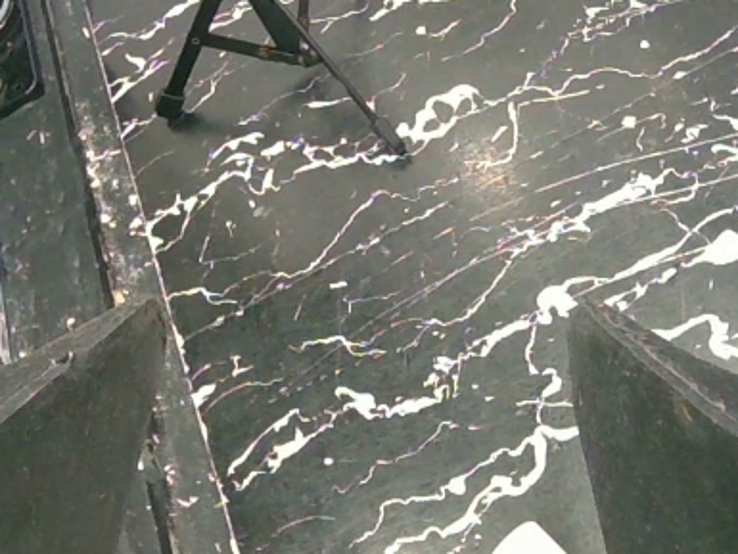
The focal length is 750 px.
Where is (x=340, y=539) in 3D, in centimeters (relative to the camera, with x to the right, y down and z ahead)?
(-1.2, 11.2, 33.2)

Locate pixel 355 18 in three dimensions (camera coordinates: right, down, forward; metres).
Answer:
(-0.008, -0.160, 0.454)

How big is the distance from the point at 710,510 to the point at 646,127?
30.9 centimetres

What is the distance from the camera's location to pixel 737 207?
33.4cm

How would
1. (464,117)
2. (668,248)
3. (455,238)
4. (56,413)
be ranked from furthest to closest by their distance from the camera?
1. (464,117)
2. (455,238)
3. (668,248)
4. (56,413)

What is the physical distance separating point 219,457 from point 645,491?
0.284 metres

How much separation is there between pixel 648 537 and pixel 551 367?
22.8 centimetres

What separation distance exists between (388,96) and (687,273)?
0.614 feet

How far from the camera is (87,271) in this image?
441mm

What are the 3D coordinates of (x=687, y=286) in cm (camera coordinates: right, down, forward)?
(13.9, 0.4, 32.8)

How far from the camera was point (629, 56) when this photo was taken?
38.3 cm

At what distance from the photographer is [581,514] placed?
0.306 m

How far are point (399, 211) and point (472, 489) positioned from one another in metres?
0.142

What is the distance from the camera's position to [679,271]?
0.331 metres

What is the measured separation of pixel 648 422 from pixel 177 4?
0.488 meters

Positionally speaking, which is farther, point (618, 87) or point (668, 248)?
point (618, 87)

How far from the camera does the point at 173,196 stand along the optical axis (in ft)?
1.448

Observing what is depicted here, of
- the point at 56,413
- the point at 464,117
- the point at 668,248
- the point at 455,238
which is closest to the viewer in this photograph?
the point at 56,413

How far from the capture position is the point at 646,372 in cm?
10.7

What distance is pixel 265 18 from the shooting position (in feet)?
1.332

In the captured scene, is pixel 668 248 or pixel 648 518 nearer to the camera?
pixel 648 518

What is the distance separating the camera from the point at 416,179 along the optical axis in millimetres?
393

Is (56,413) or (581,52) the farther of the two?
(581,52)
